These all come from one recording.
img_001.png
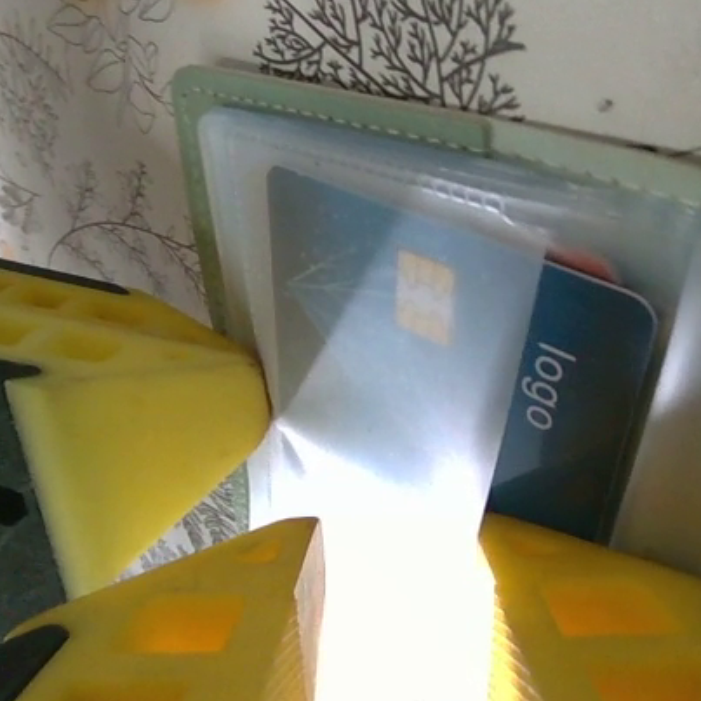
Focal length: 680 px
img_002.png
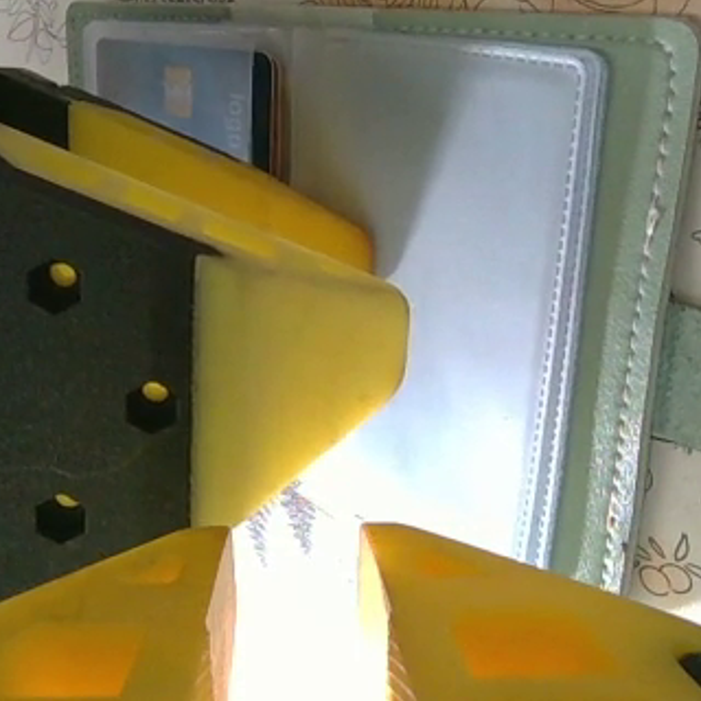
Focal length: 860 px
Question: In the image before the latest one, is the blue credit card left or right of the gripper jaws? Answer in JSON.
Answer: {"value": "right"}

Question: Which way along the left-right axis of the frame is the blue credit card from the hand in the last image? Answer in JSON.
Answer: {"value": "left"}

